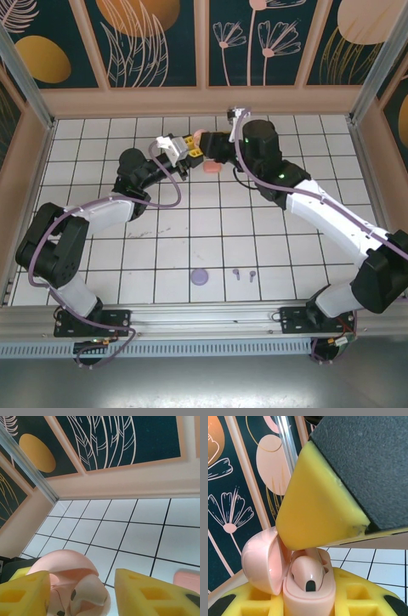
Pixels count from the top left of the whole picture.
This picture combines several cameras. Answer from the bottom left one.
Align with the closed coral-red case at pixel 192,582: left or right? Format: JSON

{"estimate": "right"}

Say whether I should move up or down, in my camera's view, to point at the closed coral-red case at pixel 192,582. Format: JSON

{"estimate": "down"}

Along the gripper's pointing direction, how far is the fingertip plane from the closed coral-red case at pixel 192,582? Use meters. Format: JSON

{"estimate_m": 0.157}

